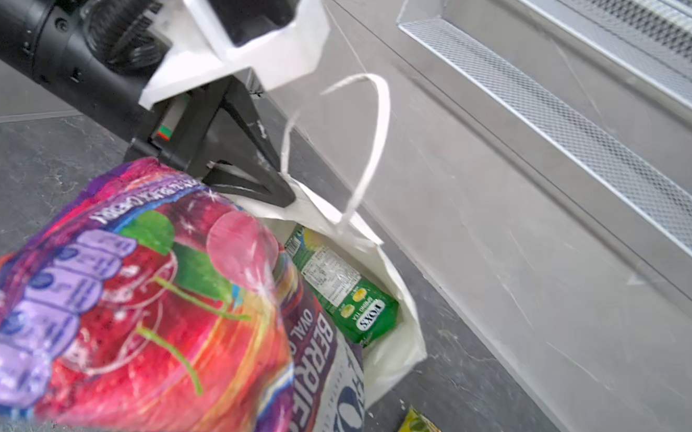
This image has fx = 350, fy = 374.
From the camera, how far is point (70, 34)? 15.4 centimeters
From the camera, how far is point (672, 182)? 46.6 centimeters
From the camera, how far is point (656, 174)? 46.1 centimeters
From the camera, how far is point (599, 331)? 54.7 centimeters
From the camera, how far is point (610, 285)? 53.0 centimeters
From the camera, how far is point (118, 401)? 5.2 centimeters
